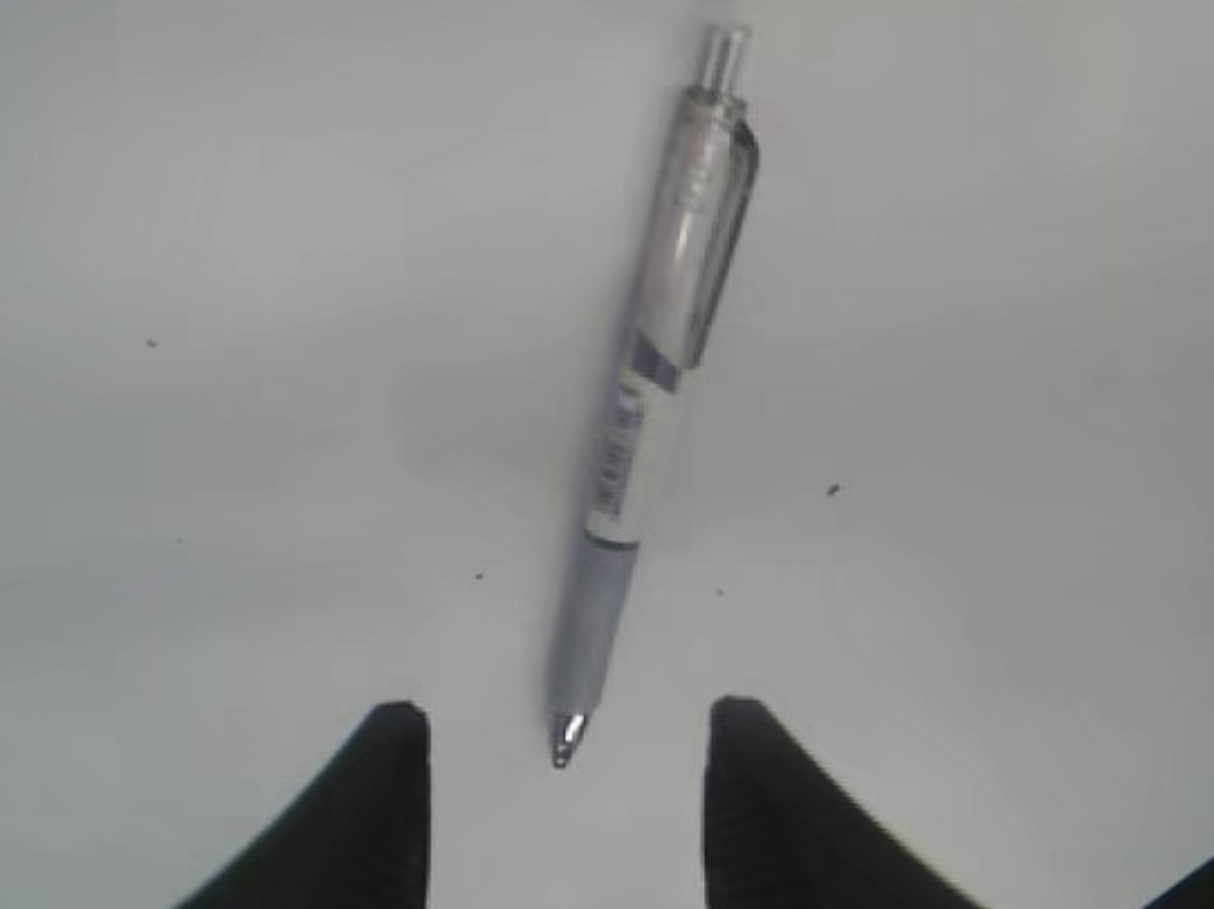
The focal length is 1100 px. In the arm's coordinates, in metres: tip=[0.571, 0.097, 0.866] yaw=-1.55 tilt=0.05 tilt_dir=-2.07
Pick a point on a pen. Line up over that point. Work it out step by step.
Pen: at (649, 427)
Spot straight below the gripper: (542, 455)
Gap right in the image ≈ 0.020 m
Gap up in the image ≈ 0.009 m
Image right, in the arm's axes = (cos(yaw), sin(yaw)) = (cos(-1.55), sin(-1.55)) = (0.021, -1.000)
Image up, in the arm's axes = (-sin(yaw), cos(yaw)) = (1.000, 0.021)
Move = gap right * image right + gap up * image up = 0.020 * (0.021, -1.000) + 0.009 * (1.000, 0.021) = (0.009, -0.020) m
Target = tip + move = (0.571, 0.097) + (0.009, -0.020) = (0.580, 0.077) m
Distance to move = sqrt(0.009^2 + (-0.020)^2) = 0.022 m
Lined up already (within 0.02 m)? 0.022 >= 0.02, so no
